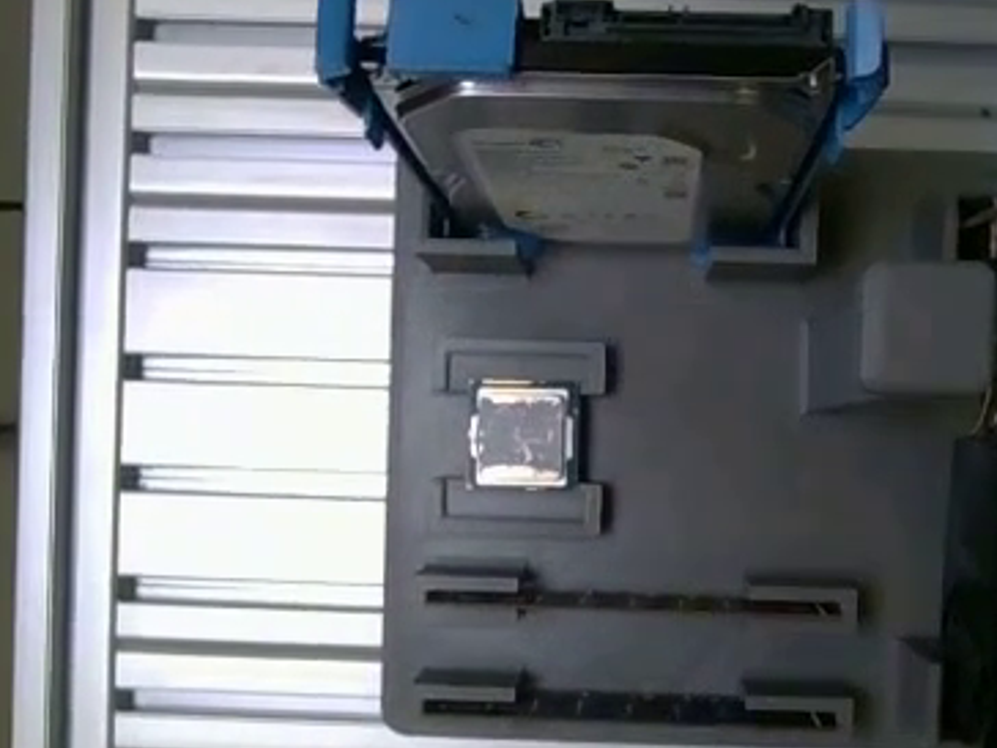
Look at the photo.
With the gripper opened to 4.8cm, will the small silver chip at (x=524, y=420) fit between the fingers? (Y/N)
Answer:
Y
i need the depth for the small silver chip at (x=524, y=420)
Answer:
35.9cm
